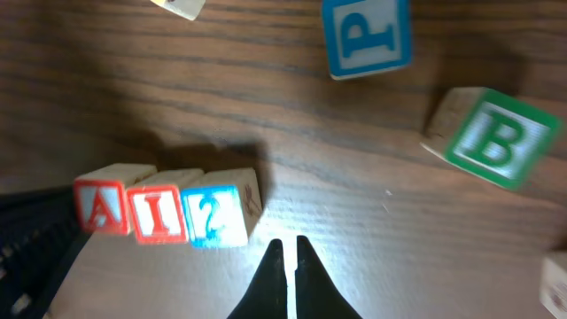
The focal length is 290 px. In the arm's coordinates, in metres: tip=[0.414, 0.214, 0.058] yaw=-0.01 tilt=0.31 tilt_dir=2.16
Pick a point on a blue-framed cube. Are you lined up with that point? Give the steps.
Blue-framed cube: at (367, 27)
Going straight down, the gripper lands at: (302, 201)
Error right in the picture ≈ 0.026 m
Error up in the picture ≈ 0.080 m
Picture right, in the arm's axes = (cos(yaw), sin(yaw)) = (cos(-0.01), sin(-0.01)) = (1.000, -0.010)
Picture up, in the arm's axes = (-sin(yaw), cos(yaw)) = (0.010, 1.000)
Move = error right × picture right + error up × picture up = 0.026 × (1.000, -0.010) + 0.080 × (0.010, 1.000) = (0.027, 0.080) m
Target = tip + move = (0.414, 0.214) + (0.027, 0.080) = (0.441, 0.294) m
Length of the move = √(0.027² + 0.080²) = 0.084 m
Lined up (within 0.02 m)? 0.084 ≥ 0.02, so no
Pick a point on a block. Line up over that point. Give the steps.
Block: at (491, 134)
Going straight down, the gripper lands at: (302, 201)
Error right in the picture ≈ 0.074 m
Error up in the picture ≈ 0.042 m
Picture right, in the arm's axes = (cos(yaw), sin(yaw)) = (cos(-0.01), sin(-0.01)) = (1.000, -0.010)
Picture up, in the arm's axes = (-sin(yaw), cos(yaw)) = (0.010, 1.000)
Move = error right × picture right + error up × picture up = 0.074 × (1.000, -0.010) + 0.042 × (0.010, 1.000) = (0.074, 0.041) m
Target = tip + move = (0.414, 0.214) + (0.074, 0.041) = (0.488, 0.255) m
Length of the move = √(0.074² + 0.041²) = 0.085 m
Lined up before moving (within 0.02 m)? 0.085 ≥ 0.02, so no
